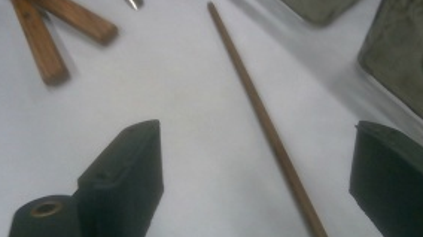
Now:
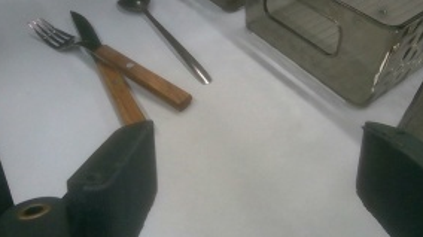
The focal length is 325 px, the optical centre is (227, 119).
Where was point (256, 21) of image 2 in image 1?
out of view
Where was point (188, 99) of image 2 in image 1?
[112, 31]
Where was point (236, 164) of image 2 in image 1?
[164, 108]
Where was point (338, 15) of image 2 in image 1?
out of view
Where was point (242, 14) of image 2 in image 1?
out of view
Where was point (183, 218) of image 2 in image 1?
hidden
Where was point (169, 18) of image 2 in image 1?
out of view
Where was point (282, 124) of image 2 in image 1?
[223, 54]
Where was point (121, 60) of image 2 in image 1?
out of view
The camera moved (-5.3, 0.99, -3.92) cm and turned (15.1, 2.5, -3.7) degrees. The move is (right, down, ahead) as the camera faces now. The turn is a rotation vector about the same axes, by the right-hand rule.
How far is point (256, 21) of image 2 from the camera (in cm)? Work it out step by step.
In image 1: out of view, so can't triangulate
Estimated depth ≈ 30.9 cm
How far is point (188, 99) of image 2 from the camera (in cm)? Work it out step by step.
In image 1: (112, 31)
Lens distortion: small
Corrected for the turn = (112, 31) rotated by (-15.1, -2.5, 3.7) degrees = (104, 111)
Disparity in x = 104 - 188 = -84 px
Pixels from centre = 104 - 227 = -123 px
Depth = (focal length * move right - pixels from centre * move ahead) / disparity = (325 * (-5.3) - (-123) * (-3.92)) / (-84) = (-1722.5 - 482.16) / (-84) = -2204.66 / (-84) = 26.2 cm
